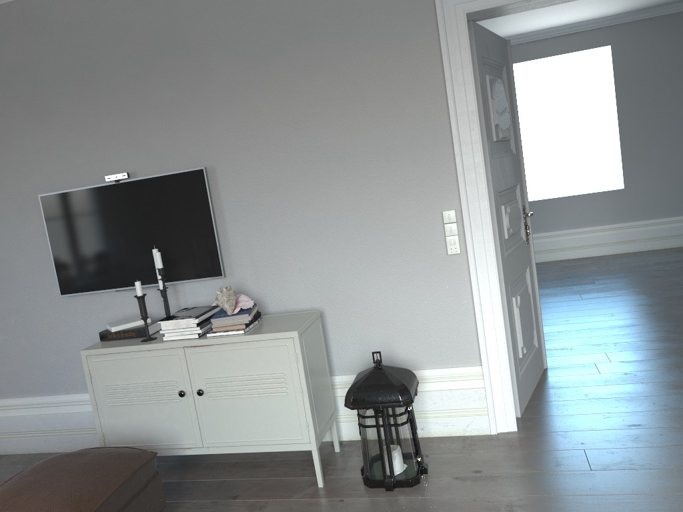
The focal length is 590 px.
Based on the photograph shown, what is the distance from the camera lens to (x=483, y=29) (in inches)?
122

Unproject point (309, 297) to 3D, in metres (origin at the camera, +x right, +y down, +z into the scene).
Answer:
(-0.17, 0.24, 3.17)

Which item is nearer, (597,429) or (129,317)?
(597,429)

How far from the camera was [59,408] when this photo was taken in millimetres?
3640

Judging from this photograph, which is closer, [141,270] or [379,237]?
[379,237]

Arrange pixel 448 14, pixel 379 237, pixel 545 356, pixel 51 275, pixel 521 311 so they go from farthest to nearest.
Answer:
pixel 545 356, pixel 51 275, pixel 521 311, pixel 379 237, pixel 448 14

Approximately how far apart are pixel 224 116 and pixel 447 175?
1208 millimetres

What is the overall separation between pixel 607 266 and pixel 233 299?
5.03 m

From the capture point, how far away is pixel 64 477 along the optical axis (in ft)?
7.38

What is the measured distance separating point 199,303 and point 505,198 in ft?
5.94

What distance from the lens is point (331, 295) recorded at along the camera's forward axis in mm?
3143

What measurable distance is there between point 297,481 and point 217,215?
4.70 ft

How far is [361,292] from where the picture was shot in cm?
310

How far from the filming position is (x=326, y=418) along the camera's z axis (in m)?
2.92

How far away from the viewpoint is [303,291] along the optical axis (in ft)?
10.4

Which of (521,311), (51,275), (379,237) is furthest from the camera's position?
(51,275)

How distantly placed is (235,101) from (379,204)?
933 mm

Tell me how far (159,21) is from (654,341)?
3.68m

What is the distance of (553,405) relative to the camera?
325cm

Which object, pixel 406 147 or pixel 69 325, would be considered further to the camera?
pixel 69 325

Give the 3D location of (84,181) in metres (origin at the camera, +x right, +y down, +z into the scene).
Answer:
(-1.47, -0.41, 3.38)

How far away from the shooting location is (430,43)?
2.83m

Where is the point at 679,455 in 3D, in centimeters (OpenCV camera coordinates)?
(146, 88, 256)
